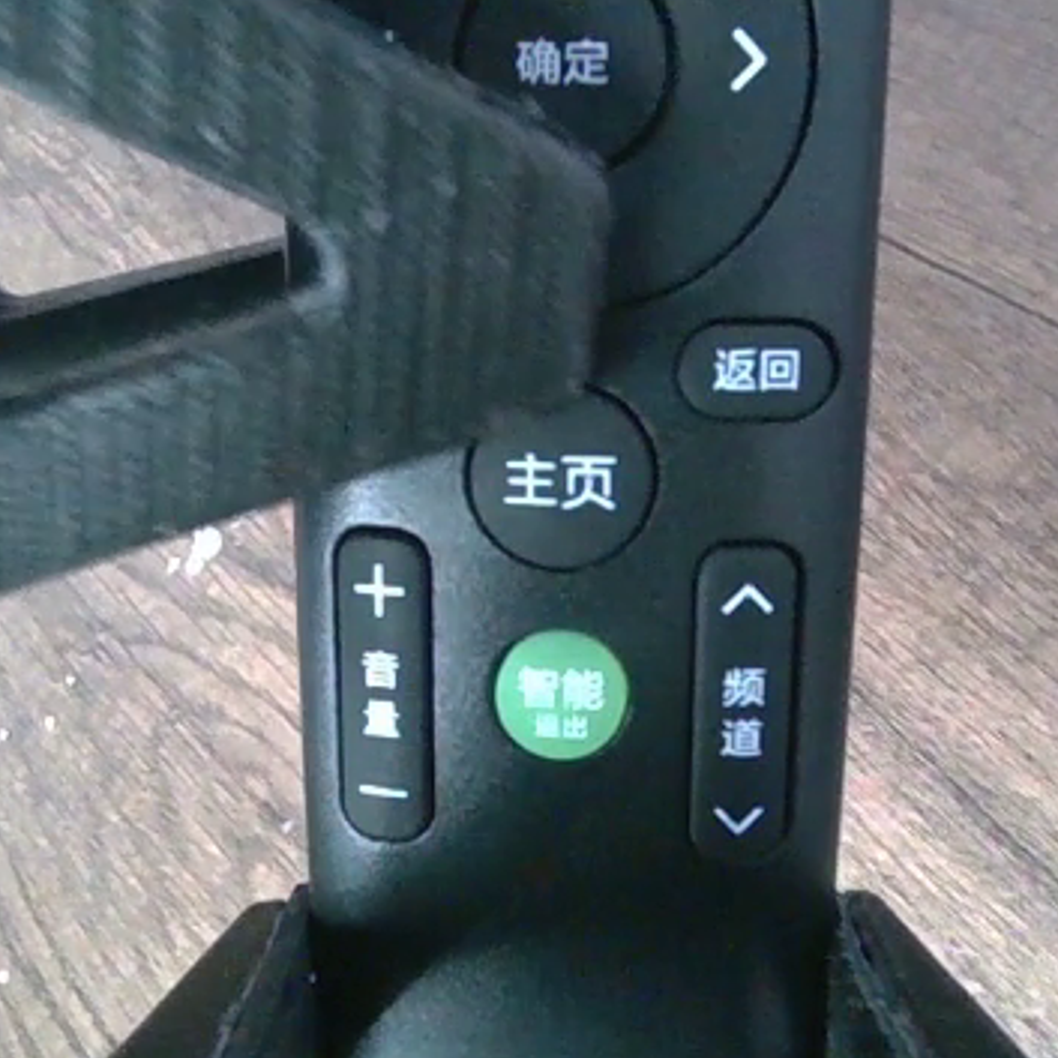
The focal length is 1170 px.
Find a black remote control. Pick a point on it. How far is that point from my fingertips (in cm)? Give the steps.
Where the fingertips would meet: at (622, 967), depth ≈ 9.5 cm
Black remote control: at (579, 621), depth ≈ 7.6 cm
Forward = object depth − fingertip depth = 7.6 − 9.5 = -1.9 cm
Right of the fingertips ≈ -0.3 cm
Down from the fingertips ≈ -2.9 cm
Straight-line distance = √(forward² + right² + down²) = √((-1.9)² + (-0.3)² + (-2.9)²) = 3.5 cm
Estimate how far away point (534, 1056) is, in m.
0.082
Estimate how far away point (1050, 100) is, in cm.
21.9
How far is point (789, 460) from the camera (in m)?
0.074
